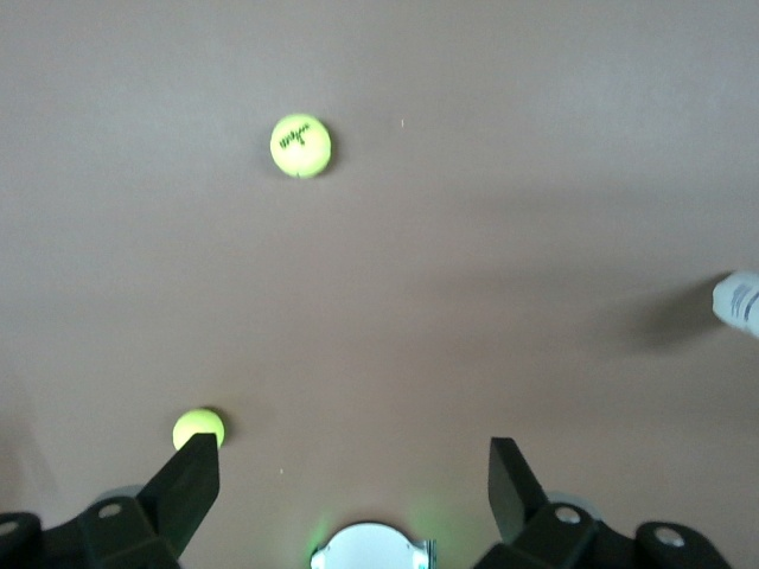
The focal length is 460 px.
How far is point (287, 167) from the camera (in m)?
0.523
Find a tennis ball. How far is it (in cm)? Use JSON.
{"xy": [301, 145], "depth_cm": 50.4}
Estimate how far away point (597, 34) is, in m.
0.528
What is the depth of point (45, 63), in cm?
53.7
